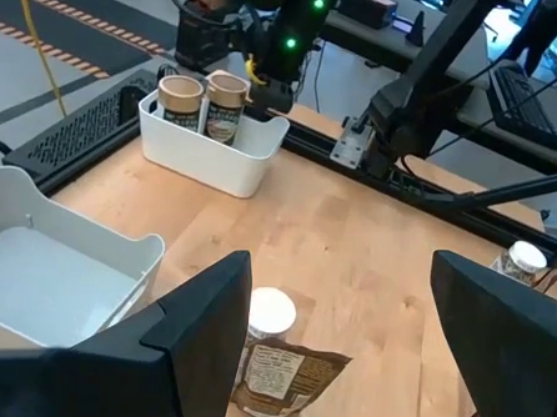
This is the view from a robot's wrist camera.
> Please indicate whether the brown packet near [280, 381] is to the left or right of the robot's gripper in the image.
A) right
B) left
B
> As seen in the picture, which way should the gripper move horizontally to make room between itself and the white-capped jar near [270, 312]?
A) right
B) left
A
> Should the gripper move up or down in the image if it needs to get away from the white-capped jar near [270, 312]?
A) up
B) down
A
